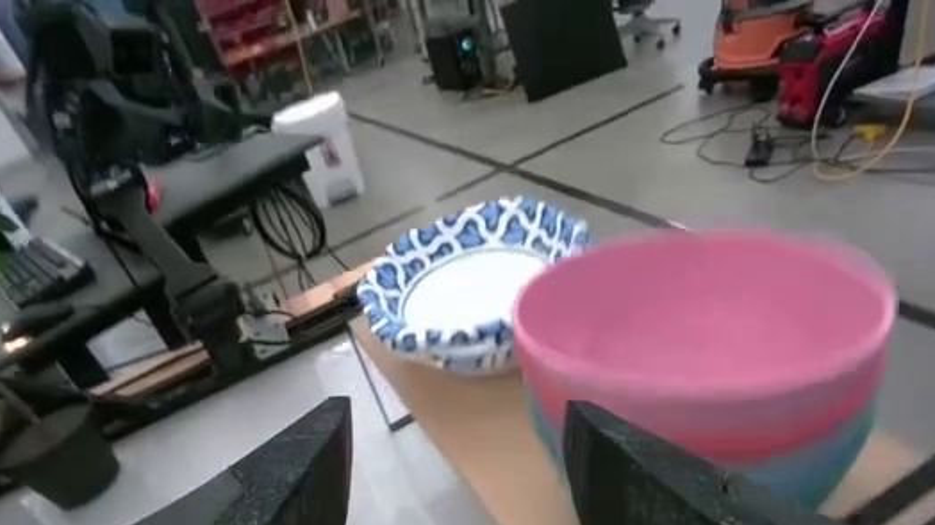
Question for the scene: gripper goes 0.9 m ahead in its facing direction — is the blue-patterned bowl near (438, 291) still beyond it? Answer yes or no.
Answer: no
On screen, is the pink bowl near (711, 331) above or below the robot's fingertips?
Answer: above
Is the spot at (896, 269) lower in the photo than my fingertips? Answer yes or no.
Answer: no
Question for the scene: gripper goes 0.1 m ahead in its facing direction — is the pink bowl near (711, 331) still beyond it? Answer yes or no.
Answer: yes
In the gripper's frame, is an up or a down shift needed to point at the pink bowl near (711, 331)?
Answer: down
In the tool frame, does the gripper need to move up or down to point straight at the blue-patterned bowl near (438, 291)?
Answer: down
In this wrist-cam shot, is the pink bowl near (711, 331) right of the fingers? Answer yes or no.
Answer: yes
